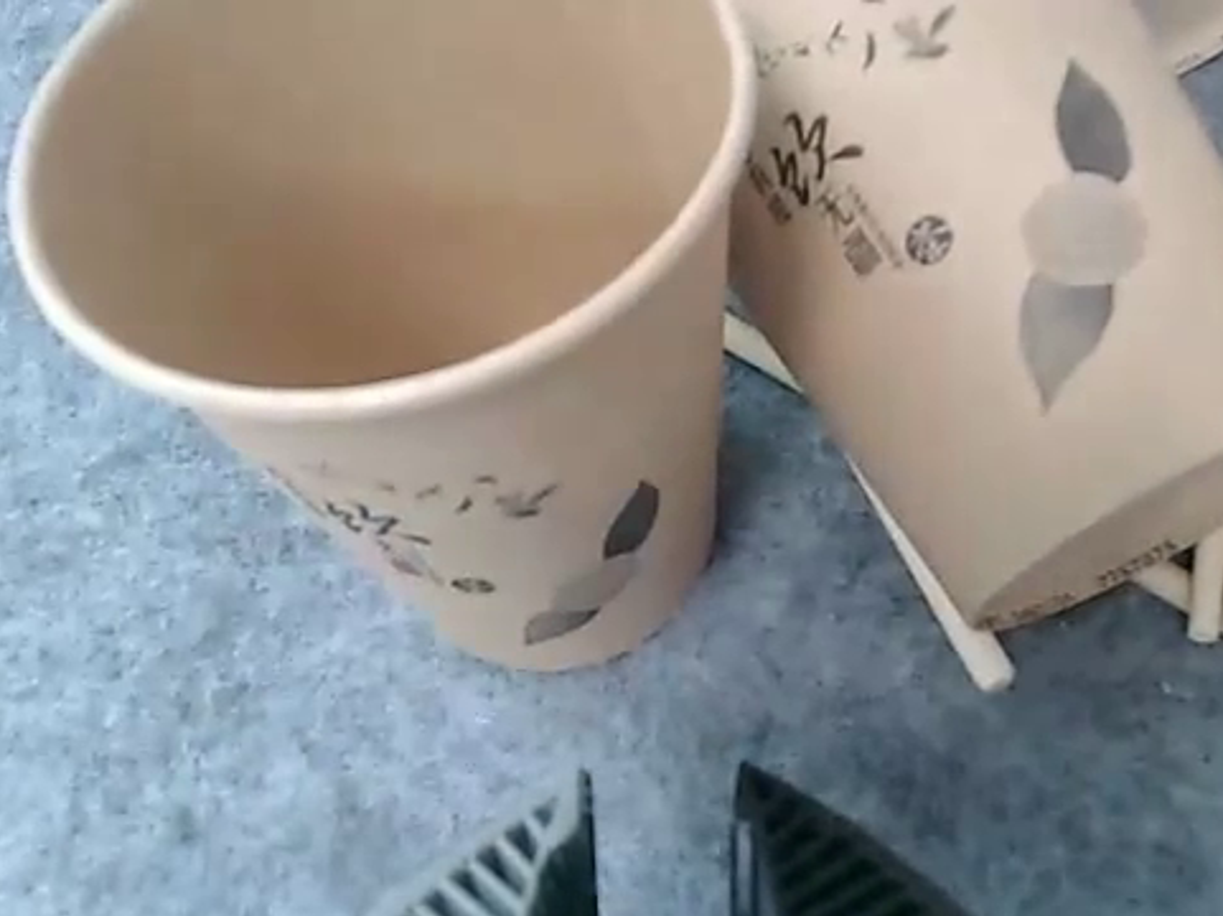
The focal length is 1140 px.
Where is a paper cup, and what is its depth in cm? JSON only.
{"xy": [405, 240], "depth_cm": 15.5}
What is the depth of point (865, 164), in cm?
12.7
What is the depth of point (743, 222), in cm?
14.2
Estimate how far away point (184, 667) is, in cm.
17.6
